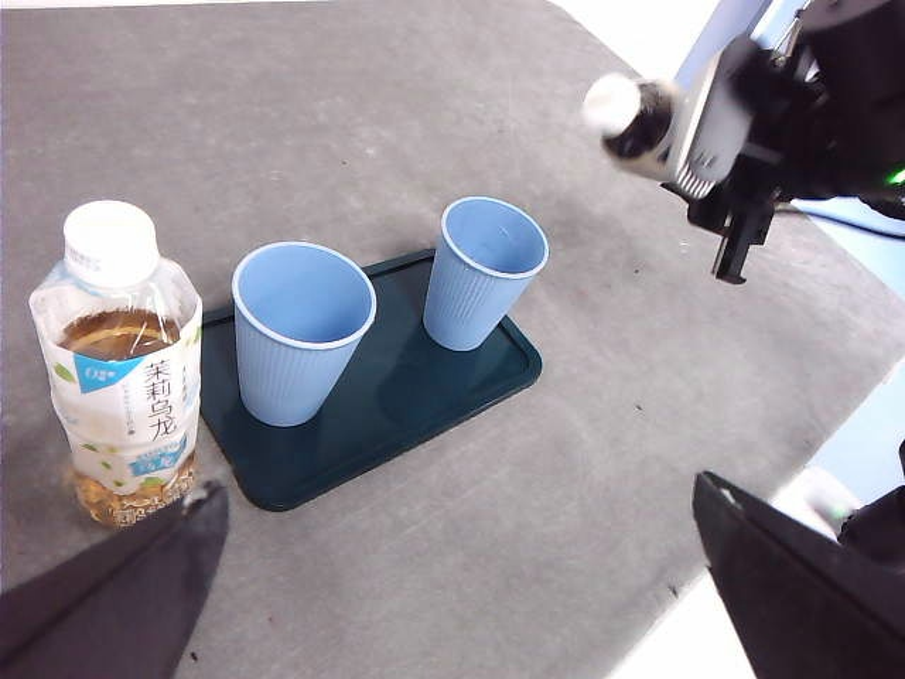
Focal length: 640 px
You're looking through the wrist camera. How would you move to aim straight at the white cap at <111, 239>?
Lining up the fingers on the white cap at <111, 239> means moving them 13.3cm left and 2.2cm up.

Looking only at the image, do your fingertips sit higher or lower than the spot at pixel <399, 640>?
The fingertips are higher in the image.

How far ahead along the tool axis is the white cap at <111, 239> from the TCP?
The approach-axis offset between the TCP and the white cap at <111, 239> is 13.5cm.

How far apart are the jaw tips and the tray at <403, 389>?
Measured at the fingertips, my distance to the tray at <403, 389> is 39.0cm.

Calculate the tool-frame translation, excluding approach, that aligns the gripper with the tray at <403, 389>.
Aligning the claw with the tray at <403, 389> in the gripper frame takes 4.8cm left and 14.4cm down.

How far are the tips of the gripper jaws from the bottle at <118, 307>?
The straight-line distance between the gripper tips and the bottle at <118, 307> is 20.2cm.

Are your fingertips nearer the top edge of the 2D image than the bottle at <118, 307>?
No.

